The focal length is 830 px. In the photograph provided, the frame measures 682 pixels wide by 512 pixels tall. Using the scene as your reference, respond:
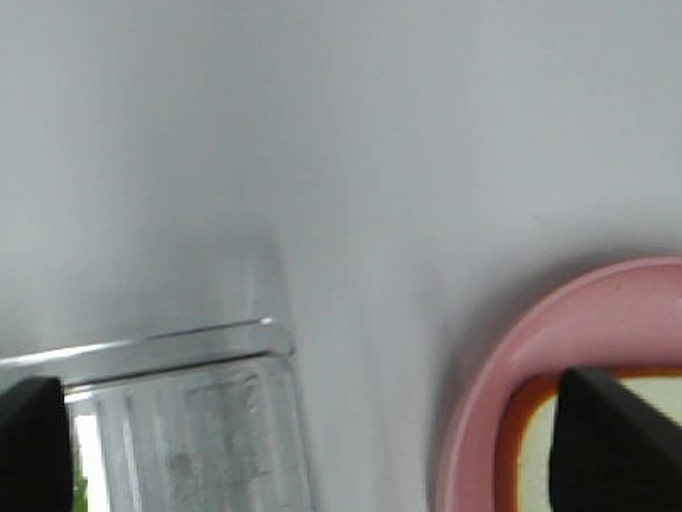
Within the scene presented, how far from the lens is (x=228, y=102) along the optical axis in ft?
1.127

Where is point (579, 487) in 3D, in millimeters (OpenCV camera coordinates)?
(31, 30, 114)

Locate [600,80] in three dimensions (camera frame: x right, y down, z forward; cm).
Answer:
(11.7, -7.9, 37.9)

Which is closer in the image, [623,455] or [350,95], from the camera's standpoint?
[623,455]

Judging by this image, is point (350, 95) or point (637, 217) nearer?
point (350, 95)

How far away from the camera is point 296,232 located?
1.134 ft

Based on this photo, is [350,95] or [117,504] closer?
[117,504]

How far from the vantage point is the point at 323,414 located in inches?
13.48

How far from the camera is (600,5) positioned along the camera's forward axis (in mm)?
382

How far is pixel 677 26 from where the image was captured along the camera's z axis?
389mm

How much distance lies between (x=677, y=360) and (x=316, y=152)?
0.587 ft

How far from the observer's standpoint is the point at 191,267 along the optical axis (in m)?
0.336

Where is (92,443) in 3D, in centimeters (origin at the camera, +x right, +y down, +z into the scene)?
(-9.6, 7.2, 32.3)

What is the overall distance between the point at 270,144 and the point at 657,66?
0.183m

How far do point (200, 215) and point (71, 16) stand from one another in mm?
96

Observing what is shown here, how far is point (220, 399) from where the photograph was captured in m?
0.334

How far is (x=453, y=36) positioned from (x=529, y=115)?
0.160 ft

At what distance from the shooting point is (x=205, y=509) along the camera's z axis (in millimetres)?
330

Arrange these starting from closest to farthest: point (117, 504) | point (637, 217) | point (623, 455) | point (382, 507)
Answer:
1. point (623, 455)
2. point (117, 504)
3. point (382, 507)
4. point (637, 217)

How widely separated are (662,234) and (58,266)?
26.0cm

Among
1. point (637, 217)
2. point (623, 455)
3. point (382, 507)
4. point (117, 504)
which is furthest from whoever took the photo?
point (637, 217)

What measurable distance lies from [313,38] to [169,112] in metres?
0.070

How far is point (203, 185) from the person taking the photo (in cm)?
33.9
